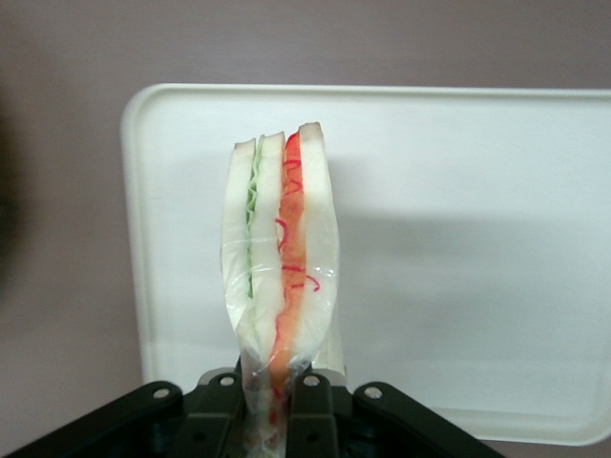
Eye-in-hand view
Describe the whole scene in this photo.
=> A black two-fingered gripper holds a sandwich in clear wrapping, with white bread and green and orange-red fillings showing. Behind it, a pale rounded tray with nothing else on it lies on a plain greyish-brown surface.
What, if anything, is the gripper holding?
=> A wrapped sandwich
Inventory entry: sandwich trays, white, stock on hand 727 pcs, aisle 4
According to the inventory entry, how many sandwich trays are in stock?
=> 727 pcs
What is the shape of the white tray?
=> Rectangular with rounded corners
For this image, determine the depth of the tray at x=477, y=239. Tell me briefly.
=> The camera is 10.6 inches from the tray at x=477, y=239.
In the actual world, the tray at x=477, y=239 is how far from the sandwich at x=282, y=268? Tell me briefly.
=> I'd say 7.5 inches.
